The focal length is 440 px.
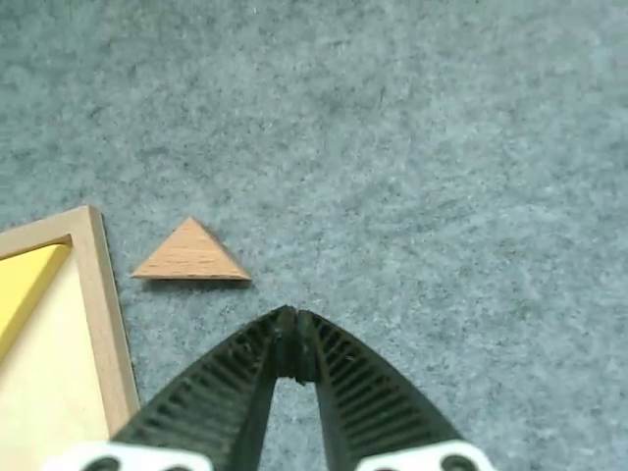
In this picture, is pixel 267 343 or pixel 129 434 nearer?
pixel 129 434

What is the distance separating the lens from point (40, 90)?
0.681 ft

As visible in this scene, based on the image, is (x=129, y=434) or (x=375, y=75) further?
(x=375, y=75)

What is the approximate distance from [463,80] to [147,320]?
0.162 m

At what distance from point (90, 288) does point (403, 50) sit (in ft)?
0.529

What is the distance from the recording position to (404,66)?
187 mm

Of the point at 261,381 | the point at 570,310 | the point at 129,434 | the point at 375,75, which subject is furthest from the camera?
the point at 375,75

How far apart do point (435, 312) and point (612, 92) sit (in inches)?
4.37

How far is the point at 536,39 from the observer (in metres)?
0.181

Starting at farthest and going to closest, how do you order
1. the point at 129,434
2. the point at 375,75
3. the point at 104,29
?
the point at 104,29 → the point at 375,75 → the point at 129,434

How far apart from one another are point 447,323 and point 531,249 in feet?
0.138

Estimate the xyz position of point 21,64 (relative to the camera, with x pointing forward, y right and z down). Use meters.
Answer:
(0.212, -0.146, -0.082)

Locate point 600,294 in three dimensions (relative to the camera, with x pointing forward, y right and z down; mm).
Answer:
(162, 100, 21)

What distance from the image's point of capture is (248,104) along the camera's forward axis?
0.631 feet

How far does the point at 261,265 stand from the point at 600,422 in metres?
0.135

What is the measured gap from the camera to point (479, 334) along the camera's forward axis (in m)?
0.165

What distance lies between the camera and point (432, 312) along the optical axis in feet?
0.551

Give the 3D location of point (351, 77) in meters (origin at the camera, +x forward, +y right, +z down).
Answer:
(0.189, 0.011, -0.068)

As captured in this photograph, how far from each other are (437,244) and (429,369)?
47 millimetres

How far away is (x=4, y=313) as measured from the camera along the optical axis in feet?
0.585

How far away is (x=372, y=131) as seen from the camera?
18.3 cm

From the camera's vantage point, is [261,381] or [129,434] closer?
[129,434]

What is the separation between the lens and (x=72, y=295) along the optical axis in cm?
18.5
